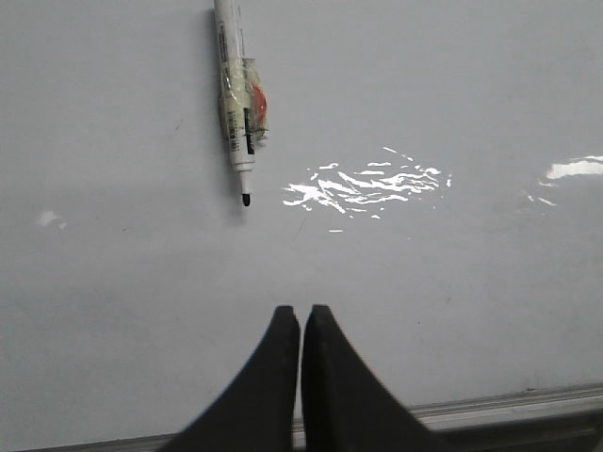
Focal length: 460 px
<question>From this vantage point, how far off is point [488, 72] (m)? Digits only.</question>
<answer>0.314</answer>
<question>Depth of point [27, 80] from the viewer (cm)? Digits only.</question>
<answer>28.4</answer>
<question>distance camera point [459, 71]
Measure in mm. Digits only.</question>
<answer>312</answer>
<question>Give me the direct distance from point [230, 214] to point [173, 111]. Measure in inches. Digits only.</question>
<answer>2.9</answer>
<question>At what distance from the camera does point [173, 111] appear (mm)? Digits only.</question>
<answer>294</answer>
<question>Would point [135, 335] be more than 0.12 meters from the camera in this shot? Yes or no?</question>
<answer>Yes.</answer>
